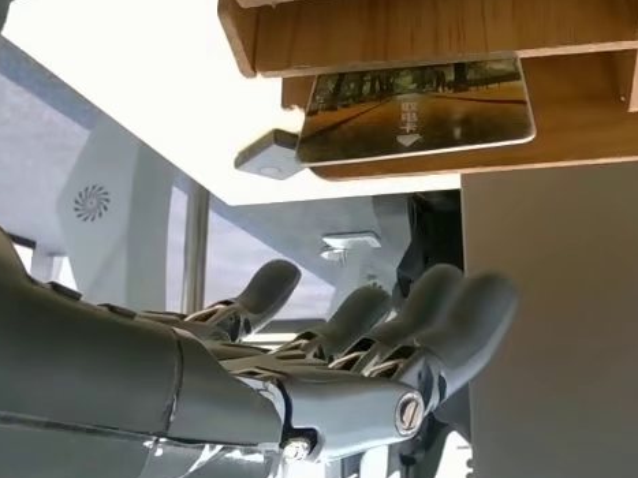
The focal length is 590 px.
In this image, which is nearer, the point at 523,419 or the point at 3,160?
the point at 523,419

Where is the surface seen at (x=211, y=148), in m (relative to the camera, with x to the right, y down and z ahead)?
(-0.092, -0.079, 0.519)

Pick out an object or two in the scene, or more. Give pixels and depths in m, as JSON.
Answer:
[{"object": "room key card", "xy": [414, 109], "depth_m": 0.140}]

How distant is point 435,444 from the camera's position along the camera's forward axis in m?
1.958

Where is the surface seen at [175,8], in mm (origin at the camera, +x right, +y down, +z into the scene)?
(-80, -129, 333)

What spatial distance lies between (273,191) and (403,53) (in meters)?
0.483

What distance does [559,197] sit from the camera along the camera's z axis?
0.951 feet

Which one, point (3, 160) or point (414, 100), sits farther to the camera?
point (3, 160)

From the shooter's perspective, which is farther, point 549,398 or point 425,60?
point 549,398

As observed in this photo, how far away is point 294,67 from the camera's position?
0.157 m

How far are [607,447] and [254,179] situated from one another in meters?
0.425

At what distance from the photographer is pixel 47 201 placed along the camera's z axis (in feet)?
10.310

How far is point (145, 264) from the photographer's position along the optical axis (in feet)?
4.797

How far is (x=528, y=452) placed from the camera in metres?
0.245

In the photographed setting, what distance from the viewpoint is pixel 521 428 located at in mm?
250

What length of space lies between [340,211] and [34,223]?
1.763m

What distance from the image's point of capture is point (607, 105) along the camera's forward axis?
161 millimetres

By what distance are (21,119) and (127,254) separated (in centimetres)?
123.6
